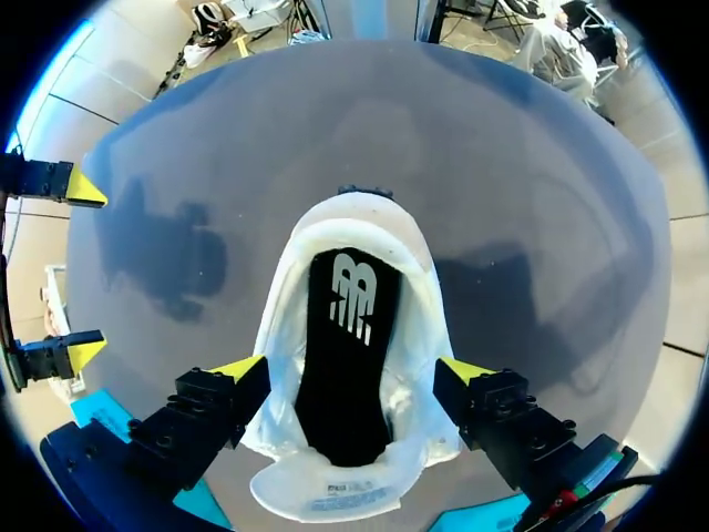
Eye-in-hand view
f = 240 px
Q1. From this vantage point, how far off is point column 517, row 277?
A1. Roughly 7.0 inches.

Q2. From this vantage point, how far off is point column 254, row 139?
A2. Roughly 7.9 inches.

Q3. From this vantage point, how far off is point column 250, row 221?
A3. Roughly 8.0 inches.

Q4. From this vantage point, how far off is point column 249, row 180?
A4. Roughly 7.9 inches.

